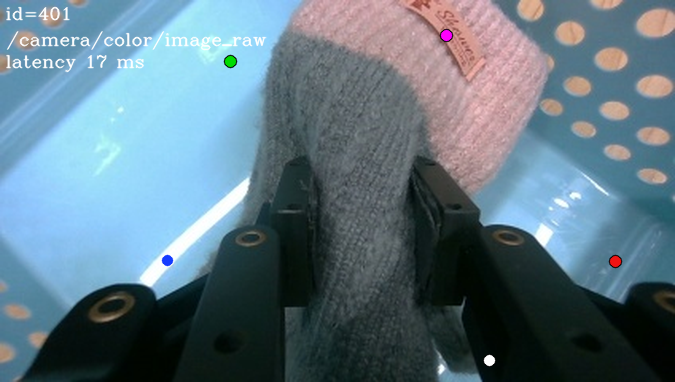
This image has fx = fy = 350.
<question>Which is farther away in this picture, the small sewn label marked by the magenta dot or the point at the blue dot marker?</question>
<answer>The point at the blue dot marker.</answer>
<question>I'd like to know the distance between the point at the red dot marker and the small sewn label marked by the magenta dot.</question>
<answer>12.5 centimeters.</answer>
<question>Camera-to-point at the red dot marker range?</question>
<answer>14.8 centimeters.</answer>
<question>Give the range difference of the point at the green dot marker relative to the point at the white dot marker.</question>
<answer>11.0 centimeters.</answer>
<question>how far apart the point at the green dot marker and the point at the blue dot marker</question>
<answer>10.2 centimeters.</answer>
